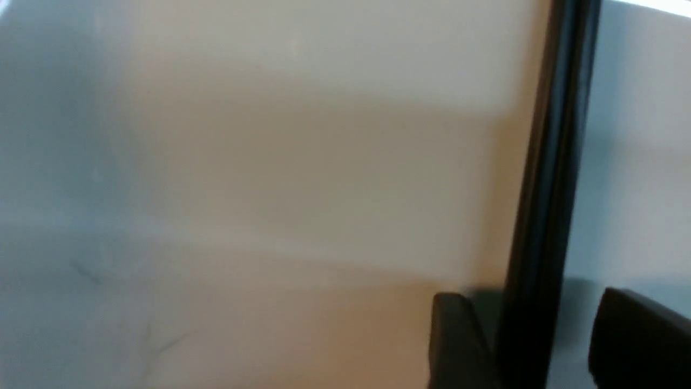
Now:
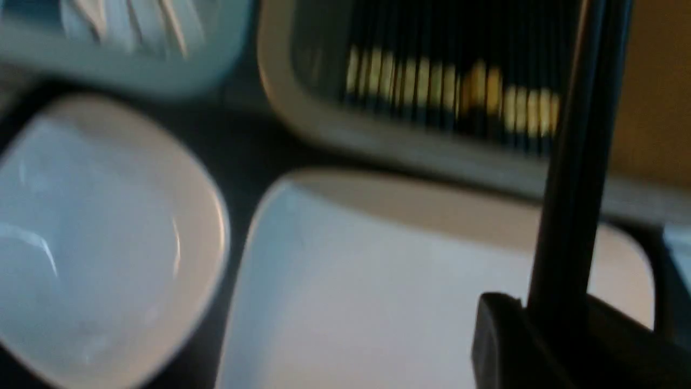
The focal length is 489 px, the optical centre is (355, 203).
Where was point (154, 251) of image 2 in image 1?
out of view
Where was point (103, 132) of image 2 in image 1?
out of view
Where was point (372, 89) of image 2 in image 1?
out of view
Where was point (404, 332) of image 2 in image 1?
out of view
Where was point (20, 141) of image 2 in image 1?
out of view
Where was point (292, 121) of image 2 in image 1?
out of view
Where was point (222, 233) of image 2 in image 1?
out of view
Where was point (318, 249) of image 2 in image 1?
out of view
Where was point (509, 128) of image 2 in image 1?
out of view
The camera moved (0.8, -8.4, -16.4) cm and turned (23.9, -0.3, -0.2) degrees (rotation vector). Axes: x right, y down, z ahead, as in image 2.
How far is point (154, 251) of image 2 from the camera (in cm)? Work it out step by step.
In image 1: out of view, so can't triangulate
Depth ≈ 27.7 cm
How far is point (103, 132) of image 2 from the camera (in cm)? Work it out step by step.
In image 1: out of view, so can't triangulate
Depth ≈ 25.9 cm
